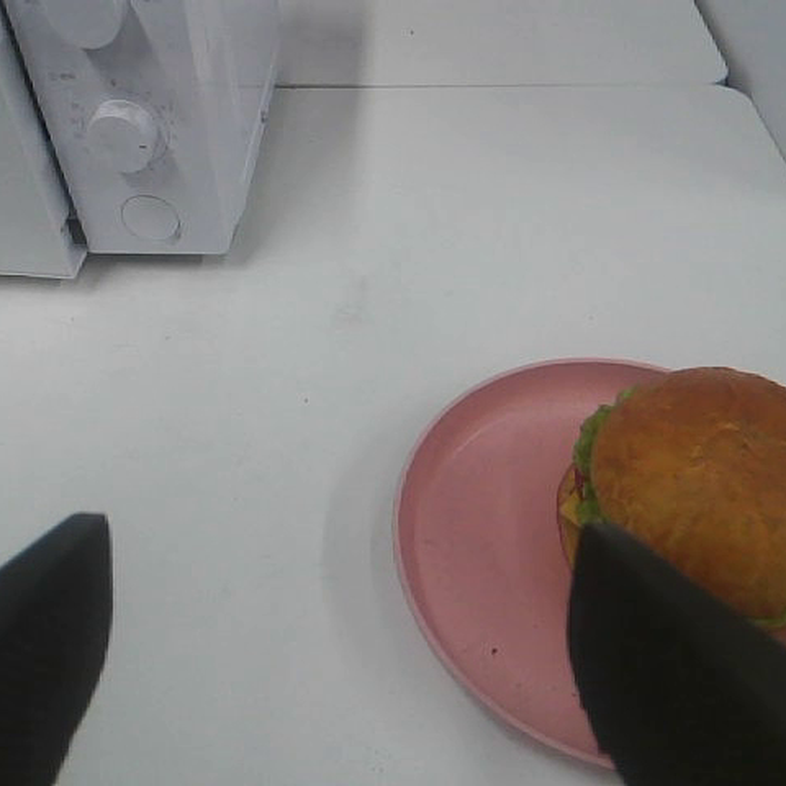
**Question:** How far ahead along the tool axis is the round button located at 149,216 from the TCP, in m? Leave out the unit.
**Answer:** 0.401

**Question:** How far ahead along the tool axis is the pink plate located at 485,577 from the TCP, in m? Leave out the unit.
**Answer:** 0.218

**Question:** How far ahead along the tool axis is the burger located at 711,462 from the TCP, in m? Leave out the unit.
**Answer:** 0.174

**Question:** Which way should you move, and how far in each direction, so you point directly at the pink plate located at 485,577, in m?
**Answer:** 0.068 to the right, 0.157 down

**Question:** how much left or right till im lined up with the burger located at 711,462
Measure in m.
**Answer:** 0.140 to the right

